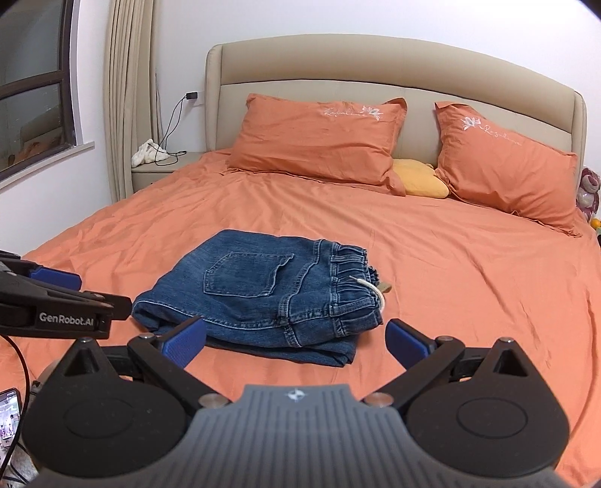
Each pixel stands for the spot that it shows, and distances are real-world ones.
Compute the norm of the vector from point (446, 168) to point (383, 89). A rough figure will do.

Measured in 3D, the distance from point (446, 168) to point (383, 89) is 44 cm.

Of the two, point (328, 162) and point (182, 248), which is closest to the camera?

Of point (328, 162) and point (182, 248), nearest the camera position is point (182, 248).

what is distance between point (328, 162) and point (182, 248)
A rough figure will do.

The real-world distance between point (328, 162) and point (182, 248) is approximately 60 cm.

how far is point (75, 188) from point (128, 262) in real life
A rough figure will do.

The real-world distance between point (128, 262) and point (75, 188) is approximately 136 cm.

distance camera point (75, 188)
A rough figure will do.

Along the camera's viewing axis, point (75, 188) is 125 cm out.

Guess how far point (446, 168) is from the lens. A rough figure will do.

The camera is separated from point (446, 168) by 91 cm.

